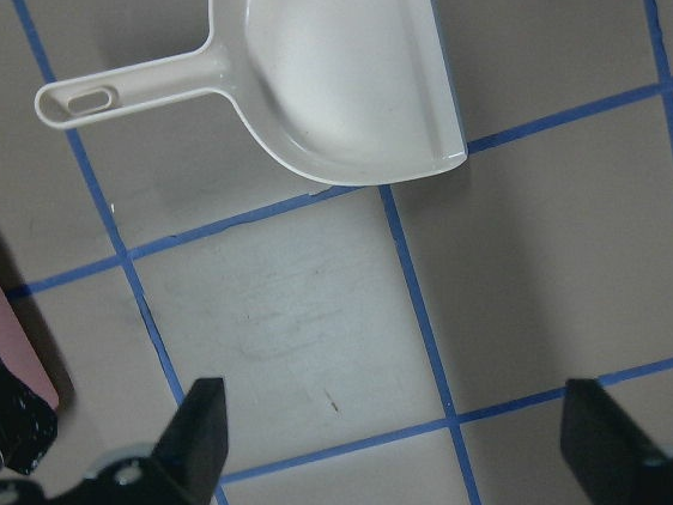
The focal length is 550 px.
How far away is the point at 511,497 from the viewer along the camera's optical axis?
19.61 inches

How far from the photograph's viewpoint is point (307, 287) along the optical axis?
49.2cm

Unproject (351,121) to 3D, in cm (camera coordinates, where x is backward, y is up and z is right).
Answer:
(-46.0, 10.8, 1.2)

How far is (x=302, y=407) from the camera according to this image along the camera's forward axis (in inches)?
19.84

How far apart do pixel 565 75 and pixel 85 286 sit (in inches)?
18.00

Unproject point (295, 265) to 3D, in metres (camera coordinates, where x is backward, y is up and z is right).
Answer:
(-0.491, -0.011, -0.036)

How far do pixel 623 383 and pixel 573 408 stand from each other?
1.340 ft

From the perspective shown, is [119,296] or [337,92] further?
[119,296]

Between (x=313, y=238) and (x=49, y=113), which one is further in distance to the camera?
(x=313, y=238)

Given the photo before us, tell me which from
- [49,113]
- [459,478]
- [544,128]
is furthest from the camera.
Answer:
[459,478]

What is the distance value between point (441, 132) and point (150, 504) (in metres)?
0.415

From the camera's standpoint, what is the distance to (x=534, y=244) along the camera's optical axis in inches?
18.68

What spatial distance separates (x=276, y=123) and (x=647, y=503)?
41.3 centimetres

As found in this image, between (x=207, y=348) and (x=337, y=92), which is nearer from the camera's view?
(x=337, y=92)

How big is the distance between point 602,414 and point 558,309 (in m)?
0.387

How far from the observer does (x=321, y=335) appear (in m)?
0.496

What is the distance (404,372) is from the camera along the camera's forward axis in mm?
494

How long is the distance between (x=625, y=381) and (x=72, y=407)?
50.4cm

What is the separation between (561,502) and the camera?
0.495m

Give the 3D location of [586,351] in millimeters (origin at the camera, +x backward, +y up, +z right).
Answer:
(-481, -87, 220)

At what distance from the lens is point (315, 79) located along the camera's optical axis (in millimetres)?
458

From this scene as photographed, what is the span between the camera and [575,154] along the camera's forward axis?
18.34 inches

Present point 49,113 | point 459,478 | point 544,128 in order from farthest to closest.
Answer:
1. point 459,478
2. point 544,128
3. point 49,113
